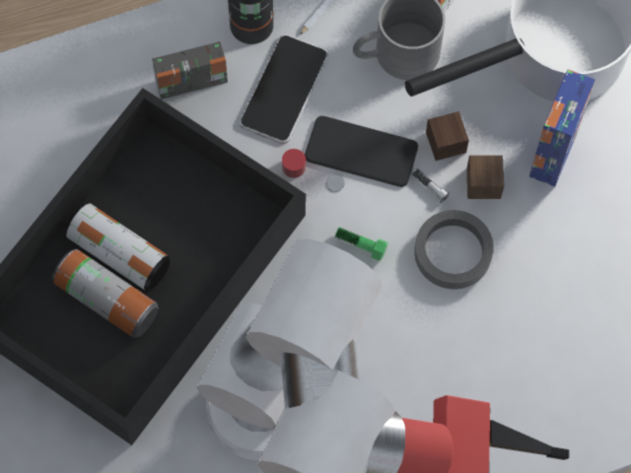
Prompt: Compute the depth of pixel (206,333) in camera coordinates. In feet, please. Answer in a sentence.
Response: Pixel (206,333) has a depth from the camera of 7.9ft.

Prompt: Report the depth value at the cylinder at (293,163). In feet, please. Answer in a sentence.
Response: The cylinder at (293,163) has a depth from the camera of 8.3ft.

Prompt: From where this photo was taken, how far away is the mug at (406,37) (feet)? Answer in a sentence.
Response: From where the picture was taken, the mug at (406,37) is about 8.6ft away.

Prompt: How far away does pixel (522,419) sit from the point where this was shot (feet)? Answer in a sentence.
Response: Pixel (522,419) lies at roughly 8.0ft from the camera.

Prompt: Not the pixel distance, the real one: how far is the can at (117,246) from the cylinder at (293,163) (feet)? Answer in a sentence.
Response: Measured point to point, the can at (117,246) and the cylinder at (293,163) are 0.9ft apart.

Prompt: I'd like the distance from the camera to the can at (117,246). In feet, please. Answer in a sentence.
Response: Along the camera's viewing axis, the can at (117,246) is 8.0ft out.

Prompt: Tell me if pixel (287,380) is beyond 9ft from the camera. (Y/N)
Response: N.

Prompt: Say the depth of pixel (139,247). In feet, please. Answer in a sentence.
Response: Pixel (139,247) lies at roughly 8.0ft from the camera.

